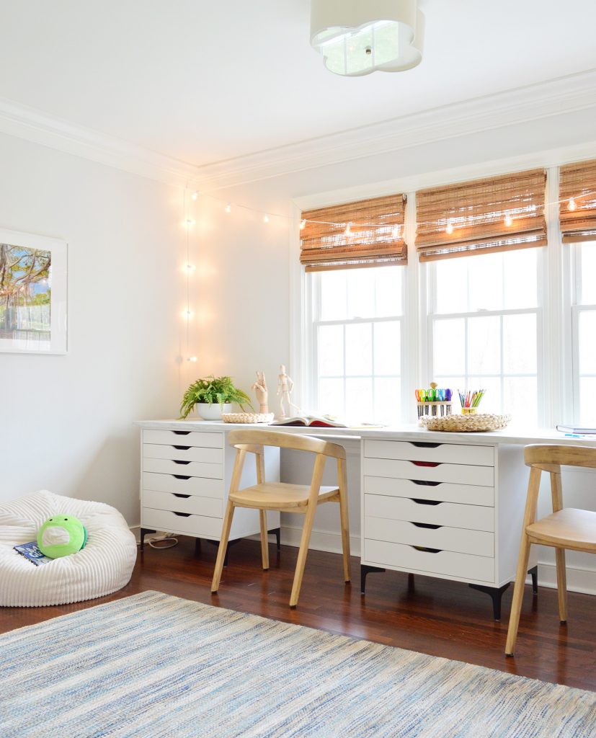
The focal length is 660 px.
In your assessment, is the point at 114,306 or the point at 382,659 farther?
the point at 114,306

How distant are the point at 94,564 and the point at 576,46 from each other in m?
3.24

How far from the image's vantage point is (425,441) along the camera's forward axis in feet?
9.95

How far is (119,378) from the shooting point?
4262mm

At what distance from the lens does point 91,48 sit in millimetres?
3012

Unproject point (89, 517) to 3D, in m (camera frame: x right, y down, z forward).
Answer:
(-1.14, 0.81, 3.63)

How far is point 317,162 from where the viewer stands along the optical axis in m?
4.23

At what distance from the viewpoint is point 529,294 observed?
3.53 m

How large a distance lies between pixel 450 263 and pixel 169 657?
2527 millimetres

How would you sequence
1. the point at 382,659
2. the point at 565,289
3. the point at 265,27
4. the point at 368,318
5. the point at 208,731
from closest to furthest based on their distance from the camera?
the point at 208,731, the point at 382,659, the point at 265,27, the point at 565,289, the point at 368,318

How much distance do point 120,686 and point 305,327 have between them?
2.57 m

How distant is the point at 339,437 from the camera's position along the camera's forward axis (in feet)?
12.9

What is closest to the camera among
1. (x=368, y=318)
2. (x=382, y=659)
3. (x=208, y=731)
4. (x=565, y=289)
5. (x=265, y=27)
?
(x=208, y=731)

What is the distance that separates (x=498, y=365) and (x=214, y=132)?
7.13ft

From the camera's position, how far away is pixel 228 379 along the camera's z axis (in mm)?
4301

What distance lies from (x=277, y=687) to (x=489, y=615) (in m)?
1.13

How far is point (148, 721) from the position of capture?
6.43 feet

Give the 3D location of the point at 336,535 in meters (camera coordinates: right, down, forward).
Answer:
(0.23, 1.00, 3.99)

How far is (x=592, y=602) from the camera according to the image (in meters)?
3.04

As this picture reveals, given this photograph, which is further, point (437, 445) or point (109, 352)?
point (109, 352)

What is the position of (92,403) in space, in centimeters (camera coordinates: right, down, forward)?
(-127, 21, 409)

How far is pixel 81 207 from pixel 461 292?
2331 mm

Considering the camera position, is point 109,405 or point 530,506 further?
point 109,405
